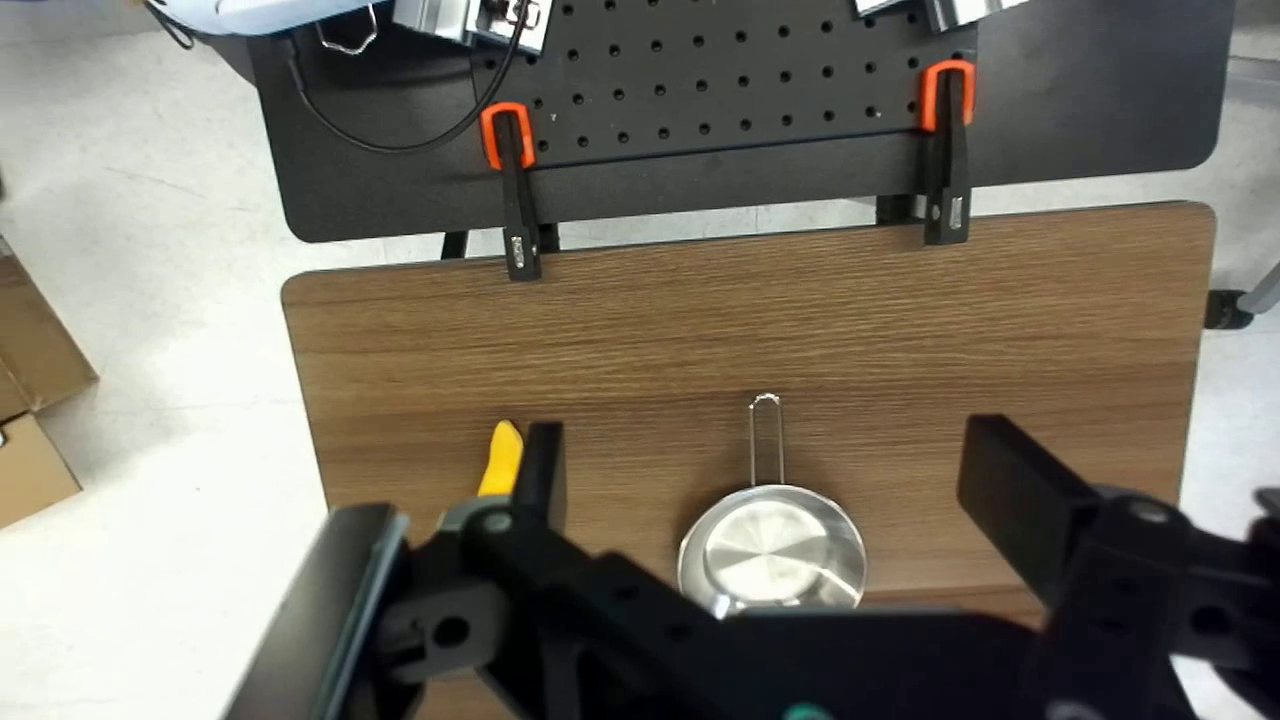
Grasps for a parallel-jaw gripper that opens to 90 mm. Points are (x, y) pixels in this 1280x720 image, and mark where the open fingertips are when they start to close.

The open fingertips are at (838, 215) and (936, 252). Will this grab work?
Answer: No

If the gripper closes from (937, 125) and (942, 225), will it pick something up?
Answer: No

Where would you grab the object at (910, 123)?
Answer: [[907, 153], [972, 153]]

